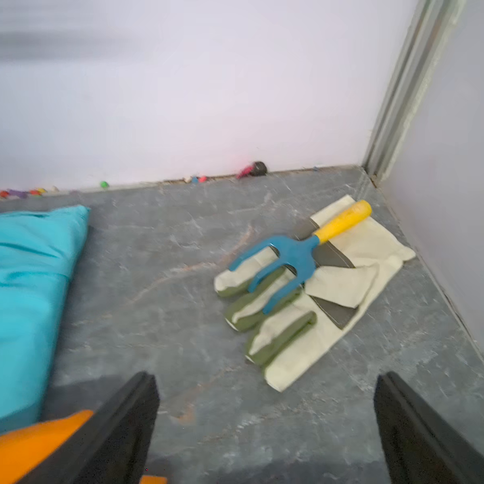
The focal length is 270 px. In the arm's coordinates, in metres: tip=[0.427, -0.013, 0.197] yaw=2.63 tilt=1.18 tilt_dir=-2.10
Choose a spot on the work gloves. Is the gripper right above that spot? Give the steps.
Work gloves: at (296, 335)
Spot straight below the gripper: (250, 452)
Gap right in the image: about 0.044 m
Gap up in the image: about 0.090 m
Image right, in the arm's axes = (cos(yaw), sin(yaw)) = (cos(2.63), sin(2.63)) = (-0.872, 0.490)
Image up, in the arm's axes = (-sin(yaw), cos(yaw)) = (-0.490, -0.872)
Move = gap right * image right + gap up * image up = 0.044 * (-0.872, 0.490) + 0.090 * (-0.490, -0.872) = (-0.082, -0.057) m
Target = tip + move = (0.427, -0.013) + (-0.082, -0.057) = (0.345, -0.070) m
Length of the move = sqrt((-0.082)^2 + (-0.057)^2) = 0.100 m
Lined up (within 0.02 m)? 0.100 >= 0.02, so no
